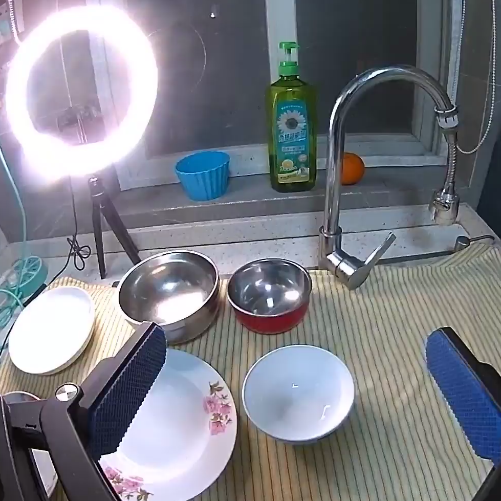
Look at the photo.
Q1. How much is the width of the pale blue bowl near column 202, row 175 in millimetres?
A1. 99

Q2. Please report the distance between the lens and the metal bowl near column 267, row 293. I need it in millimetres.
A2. 436

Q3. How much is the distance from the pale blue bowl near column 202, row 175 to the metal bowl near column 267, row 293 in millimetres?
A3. 256

